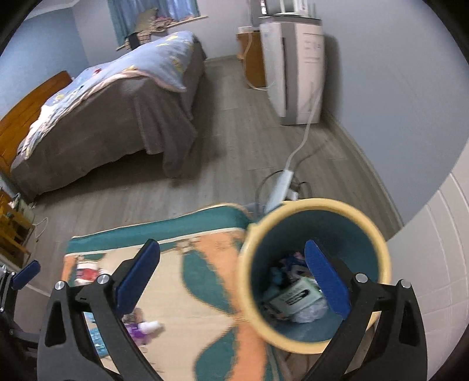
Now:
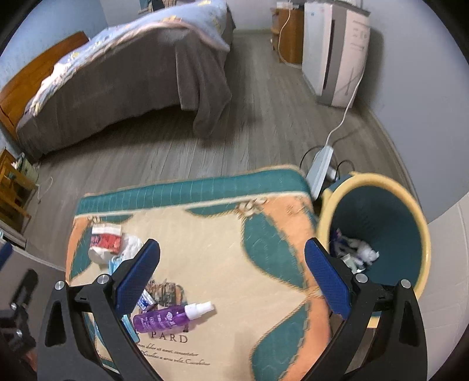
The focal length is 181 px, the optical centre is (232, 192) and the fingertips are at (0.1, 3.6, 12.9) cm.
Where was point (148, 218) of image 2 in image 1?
[116, 256]
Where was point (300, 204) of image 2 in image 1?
[231, 239]
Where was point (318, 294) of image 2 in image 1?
[245, 318]
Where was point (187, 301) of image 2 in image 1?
[144, 320]
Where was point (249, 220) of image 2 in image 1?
[186, 255]
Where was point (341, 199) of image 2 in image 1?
[271, 229]
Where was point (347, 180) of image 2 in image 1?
[278, 210]
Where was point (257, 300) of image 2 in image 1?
[194, 321]
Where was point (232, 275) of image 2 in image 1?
[175, 301]
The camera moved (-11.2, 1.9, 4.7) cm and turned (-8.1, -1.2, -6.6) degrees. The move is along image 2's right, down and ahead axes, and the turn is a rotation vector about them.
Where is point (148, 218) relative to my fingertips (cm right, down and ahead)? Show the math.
Same point in image 1: (116, 256)
Lens distortion: too large to triangulate
Depth ~ 29.4 cm
Right of the camera ~ -14.8 cm
Down from the camera ~ 4.7 cm
Offset = (right, down, depth) - fingertips = (-14.8, 4.7, 29.4) - (0.1, 3.6, 12.9) = (-14.9, 1.1, 16.5) cm
Between the fingers? no
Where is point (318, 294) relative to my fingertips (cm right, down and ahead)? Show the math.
Same point in image 1: (245, 318)
Lens distortion: too large to triangulate
Depth ~ 20.0 cm
Right of the camera ~ 11.9 cm
Down from the camera ~ 14.1 cm
Offset = (right, down, depth) - fingertips = (11.9, 14.1, 20.0) - (0.1, 3.6, 12.9) = (11.8, 10.5, 7.1) cm
Between the fingers? no
